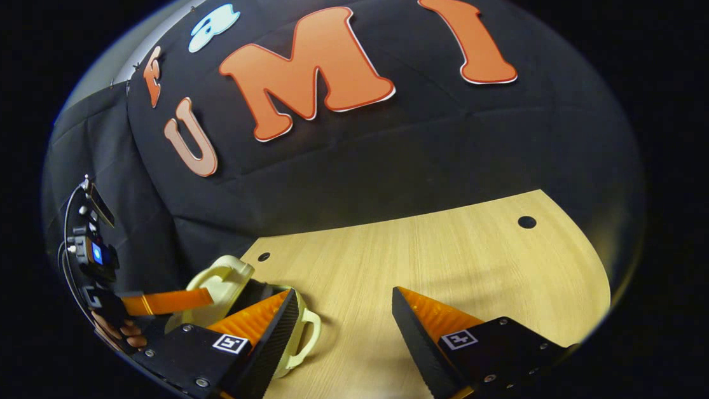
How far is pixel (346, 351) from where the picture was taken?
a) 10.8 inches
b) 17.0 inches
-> a) 10.8 inches
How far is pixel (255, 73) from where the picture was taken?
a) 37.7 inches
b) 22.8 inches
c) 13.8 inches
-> c) 13.8 inches
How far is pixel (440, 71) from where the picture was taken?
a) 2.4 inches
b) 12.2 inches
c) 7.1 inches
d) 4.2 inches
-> b) 12.2 inches
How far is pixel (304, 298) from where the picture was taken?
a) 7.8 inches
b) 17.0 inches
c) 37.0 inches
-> b) 17.0 inches
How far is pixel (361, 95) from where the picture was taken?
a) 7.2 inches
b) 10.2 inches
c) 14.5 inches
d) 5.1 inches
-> c) 14.5 inches
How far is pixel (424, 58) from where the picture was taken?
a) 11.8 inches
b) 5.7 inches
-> a) 11.8 inches
